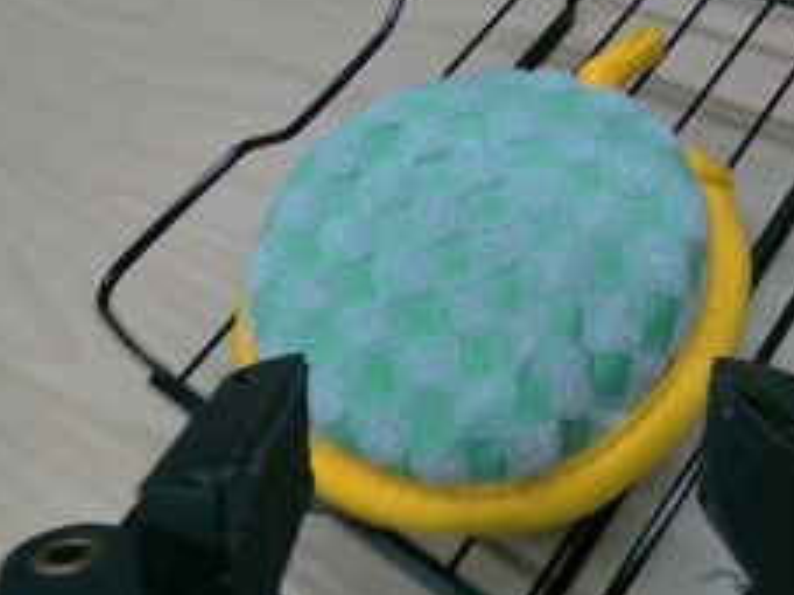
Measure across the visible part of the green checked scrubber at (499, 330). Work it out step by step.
Physical size ≈ 10.4 cm
Edge pixels: (437, 81), (548, 526)
Apparent size = √((548 - 437)² + (526 - 81)²) = 459 px
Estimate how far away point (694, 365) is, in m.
0.155
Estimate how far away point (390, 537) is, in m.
0.169
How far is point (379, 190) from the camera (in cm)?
16.7
